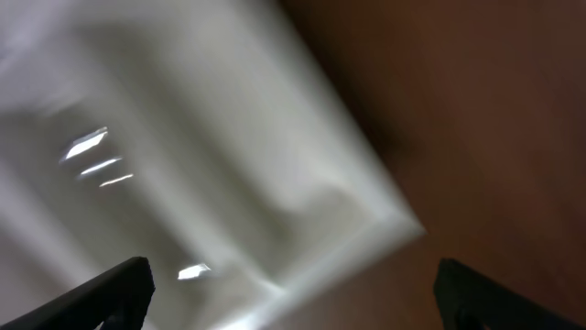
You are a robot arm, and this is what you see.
Q: What distance is the point at (x=482, y=108) from the camera at?
A) 10.1 in
B) 14.9 in
A: A
Q: Tell me how far into the scene the point at (x=396, y=19) sits, measured from the camera.
A) 15.9 in
B) 26.5 in
C) 9.5 in
D) 5.7 in
A: C
Q: Report the depth value at the point at (x=141, y=54).
A) 14.8 in
B) 9.5 in
C) 23.1 in
D) 6.1 in
A: B
Q: What's the camera depth reading for the point at (x=367, y=276)?
A) 23.8 in
B) 5.3 in
C) 11.2 in
D) 2.5 in
A: C
